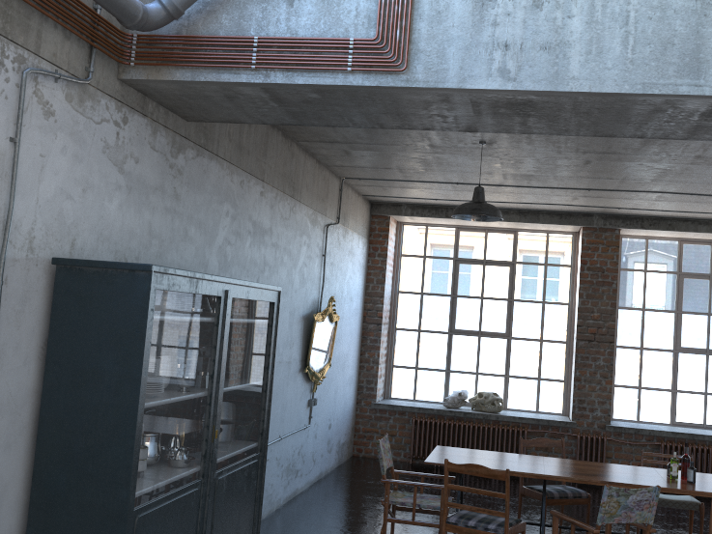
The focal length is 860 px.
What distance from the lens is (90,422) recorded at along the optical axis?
447 cm

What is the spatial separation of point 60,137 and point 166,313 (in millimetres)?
1105

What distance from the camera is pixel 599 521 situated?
21.1ft

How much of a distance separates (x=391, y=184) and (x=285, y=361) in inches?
130

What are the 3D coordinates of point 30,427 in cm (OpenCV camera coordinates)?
(-170, 84, 457)

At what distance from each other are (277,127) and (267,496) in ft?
12.3

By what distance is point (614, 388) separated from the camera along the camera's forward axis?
13187 millimetres

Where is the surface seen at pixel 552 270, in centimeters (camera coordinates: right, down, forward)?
(311, 6, 1351)

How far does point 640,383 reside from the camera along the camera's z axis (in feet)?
43.0

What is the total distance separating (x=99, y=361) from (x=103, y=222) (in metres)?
1.03

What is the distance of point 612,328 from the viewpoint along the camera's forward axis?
12.5m

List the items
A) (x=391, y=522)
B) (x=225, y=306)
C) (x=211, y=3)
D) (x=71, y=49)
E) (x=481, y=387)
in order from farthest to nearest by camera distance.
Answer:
(x=481, y=387) → (x=391, y=522) → (x=225, y=306) → (x=211, y=3) → (x=71, y=49)

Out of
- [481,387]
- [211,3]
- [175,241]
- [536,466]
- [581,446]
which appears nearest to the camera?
[211,3]

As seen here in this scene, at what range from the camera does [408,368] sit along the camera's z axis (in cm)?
1382

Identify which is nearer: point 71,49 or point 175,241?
point 71,49

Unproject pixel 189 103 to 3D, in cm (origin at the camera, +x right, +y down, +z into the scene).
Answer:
(-110, -108, 568)

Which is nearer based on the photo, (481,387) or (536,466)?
(536,466)

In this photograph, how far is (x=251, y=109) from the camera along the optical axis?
5.70 metres

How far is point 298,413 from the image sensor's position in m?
9.85

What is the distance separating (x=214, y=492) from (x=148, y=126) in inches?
96.1

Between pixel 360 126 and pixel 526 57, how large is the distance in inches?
60.6

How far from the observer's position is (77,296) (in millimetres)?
4542

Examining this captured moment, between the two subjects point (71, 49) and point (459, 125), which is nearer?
point (71, 49)
